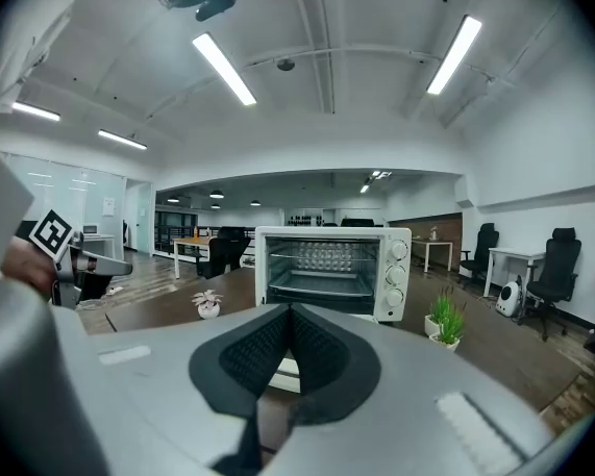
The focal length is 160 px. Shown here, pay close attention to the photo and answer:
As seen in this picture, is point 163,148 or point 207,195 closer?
point 163,148

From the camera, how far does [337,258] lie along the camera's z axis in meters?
0.626

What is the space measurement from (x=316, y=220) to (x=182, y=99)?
3721 mm

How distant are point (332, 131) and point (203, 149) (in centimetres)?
264.9

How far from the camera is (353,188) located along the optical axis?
12.038 feet

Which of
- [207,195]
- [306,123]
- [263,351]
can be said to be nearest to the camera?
[263,351]

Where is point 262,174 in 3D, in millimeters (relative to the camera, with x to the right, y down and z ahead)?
(-630, -1136, 2632)

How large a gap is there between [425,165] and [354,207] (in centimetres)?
194.2

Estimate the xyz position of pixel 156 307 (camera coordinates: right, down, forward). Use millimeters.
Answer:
(-442, 231, 376)

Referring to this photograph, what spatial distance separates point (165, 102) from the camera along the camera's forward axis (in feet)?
4.936

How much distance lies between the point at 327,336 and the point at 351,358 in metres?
0.022

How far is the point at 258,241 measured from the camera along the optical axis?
0.434 metres

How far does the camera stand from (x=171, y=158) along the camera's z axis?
2.998 metres

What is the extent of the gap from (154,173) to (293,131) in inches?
157.25

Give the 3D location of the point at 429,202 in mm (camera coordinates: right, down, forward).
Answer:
(2708, -678, 2647)

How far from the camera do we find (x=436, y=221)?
2920 mm

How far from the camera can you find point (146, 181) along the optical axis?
307.2cm

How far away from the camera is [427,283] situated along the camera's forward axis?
632 mm

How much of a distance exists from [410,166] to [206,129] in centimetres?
393.1

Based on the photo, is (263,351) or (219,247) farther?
(219,247)

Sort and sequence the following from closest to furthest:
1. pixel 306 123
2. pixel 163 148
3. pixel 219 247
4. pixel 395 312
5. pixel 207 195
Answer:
pixel 395 312 → pixel 219 247 → pixel 306 123 → pixel 163 148 → pixel 207 195

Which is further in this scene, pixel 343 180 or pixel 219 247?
pixel 343 180

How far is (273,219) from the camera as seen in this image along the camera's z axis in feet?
13.461
